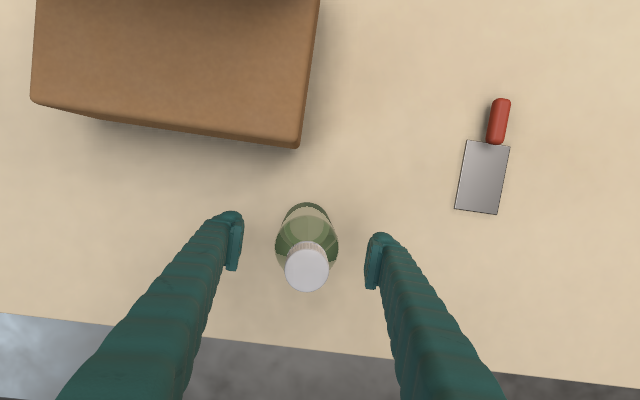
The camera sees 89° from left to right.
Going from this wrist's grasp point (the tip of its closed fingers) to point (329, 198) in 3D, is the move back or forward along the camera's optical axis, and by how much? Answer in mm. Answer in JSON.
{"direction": "forward", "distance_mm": 70}

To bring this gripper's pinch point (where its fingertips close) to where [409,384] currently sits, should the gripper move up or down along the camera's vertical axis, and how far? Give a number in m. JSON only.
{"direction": "down", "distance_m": 0.023}

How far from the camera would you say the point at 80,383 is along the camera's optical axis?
7.2cm

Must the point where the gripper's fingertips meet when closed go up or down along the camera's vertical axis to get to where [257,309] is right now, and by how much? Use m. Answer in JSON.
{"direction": "down", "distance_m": 0.082}

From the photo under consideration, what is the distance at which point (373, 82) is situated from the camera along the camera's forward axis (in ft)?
1.180

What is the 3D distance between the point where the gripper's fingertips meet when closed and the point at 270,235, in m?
0.083

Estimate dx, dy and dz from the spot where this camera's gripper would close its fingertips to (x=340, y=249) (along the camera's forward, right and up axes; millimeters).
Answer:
(76, 37, -13)

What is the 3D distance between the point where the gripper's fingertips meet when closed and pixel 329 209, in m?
0.082

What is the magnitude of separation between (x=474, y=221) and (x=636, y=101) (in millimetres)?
229

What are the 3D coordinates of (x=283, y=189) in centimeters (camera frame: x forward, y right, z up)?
(36.6, -4.1, 1.2)

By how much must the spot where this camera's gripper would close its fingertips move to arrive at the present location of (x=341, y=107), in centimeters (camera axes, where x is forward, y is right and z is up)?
(6.1, 3.8, 14.6)

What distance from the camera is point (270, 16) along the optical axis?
26.4 centimetres

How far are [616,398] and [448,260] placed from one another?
293 mm

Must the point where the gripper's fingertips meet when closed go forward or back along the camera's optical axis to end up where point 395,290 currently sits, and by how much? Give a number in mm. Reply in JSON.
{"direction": "back", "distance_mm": 120}

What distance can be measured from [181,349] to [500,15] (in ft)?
1.418

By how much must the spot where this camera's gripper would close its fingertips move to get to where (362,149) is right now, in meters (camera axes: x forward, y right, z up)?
(0.066, 0.061, 0.101)

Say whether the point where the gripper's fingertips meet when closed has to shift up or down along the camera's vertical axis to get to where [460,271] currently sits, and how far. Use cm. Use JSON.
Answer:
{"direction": "down", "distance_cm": 4.0}

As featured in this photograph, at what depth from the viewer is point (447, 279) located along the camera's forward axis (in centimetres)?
38.4

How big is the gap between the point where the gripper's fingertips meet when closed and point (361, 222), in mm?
98

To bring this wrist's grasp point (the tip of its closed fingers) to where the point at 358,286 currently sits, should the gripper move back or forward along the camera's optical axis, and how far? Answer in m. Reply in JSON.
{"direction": "forward", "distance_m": 0.081}
